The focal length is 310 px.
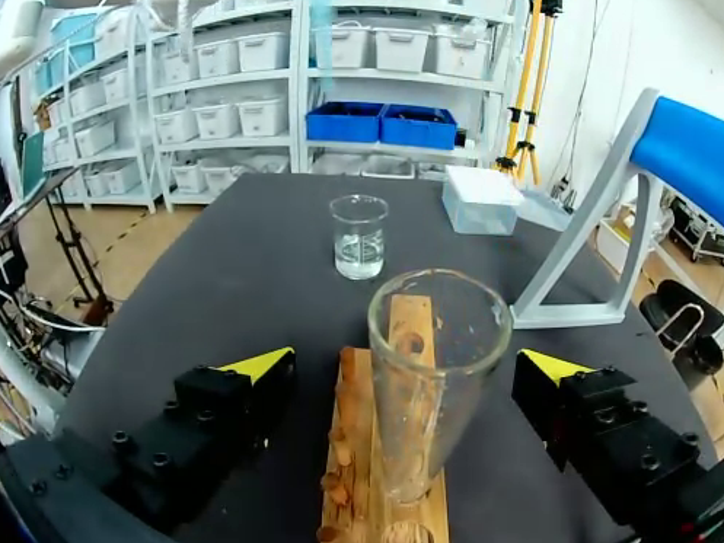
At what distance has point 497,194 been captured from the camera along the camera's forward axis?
1.380 feet

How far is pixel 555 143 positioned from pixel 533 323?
2347 millimetres

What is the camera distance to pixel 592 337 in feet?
0.902

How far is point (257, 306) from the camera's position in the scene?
330mm

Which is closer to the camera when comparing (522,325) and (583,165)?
(522,325)

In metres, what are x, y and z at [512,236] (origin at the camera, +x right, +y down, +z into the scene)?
(0.237, -0.054, 0.445)

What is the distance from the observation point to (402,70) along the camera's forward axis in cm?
133.7

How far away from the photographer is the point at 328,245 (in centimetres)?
42.5

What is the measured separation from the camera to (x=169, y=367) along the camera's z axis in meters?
0.255

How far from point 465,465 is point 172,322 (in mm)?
323

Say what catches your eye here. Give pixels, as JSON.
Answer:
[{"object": "glass tube", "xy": [433, 341]}]

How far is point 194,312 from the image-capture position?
316 mm

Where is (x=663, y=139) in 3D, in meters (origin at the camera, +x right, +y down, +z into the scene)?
(0.223, -0.096, 0.129)

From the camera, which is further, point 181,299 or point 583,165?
point 583,165

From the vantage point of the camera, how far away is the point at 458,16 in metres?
1.263

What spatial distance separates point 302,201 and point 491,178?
33.3 centimetres

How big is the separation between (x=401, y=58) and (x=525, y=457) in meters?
1.641

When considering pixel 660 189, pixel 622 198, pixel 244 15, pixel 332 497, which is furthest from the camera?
pixel 622 198
